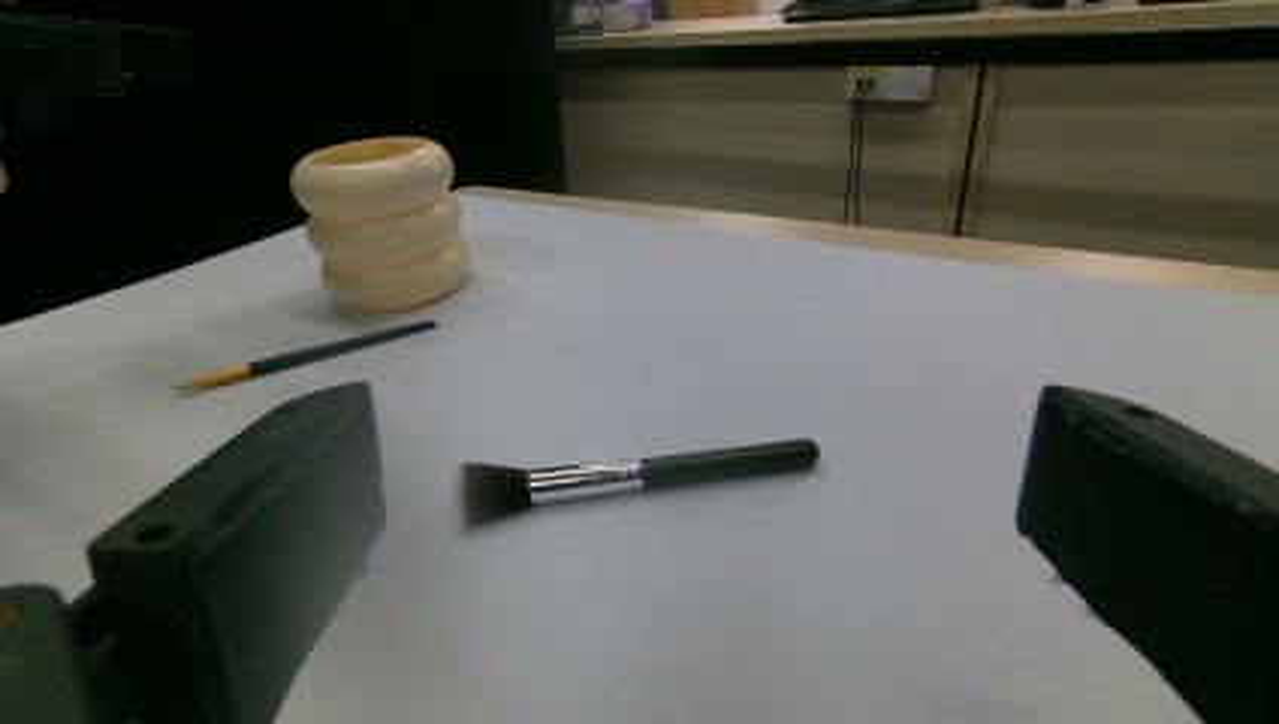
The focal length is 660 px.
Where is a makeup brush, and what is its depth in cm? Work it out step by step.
Location: (505, 490)
Opposite edges: (462, 494), (811, 468)
Span in pixels = √((811 − 462)² + (494 − 468)²) = 350 px
True span ≈ 14.4 cm
Distance = focal length × true span ÷ span in pixels = 660 × 14.4 ÷ 350 = 27.2 cm
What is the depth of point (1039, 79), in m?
1.284
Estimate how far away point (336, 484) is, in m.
0.075
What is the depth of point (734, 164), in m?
1.634
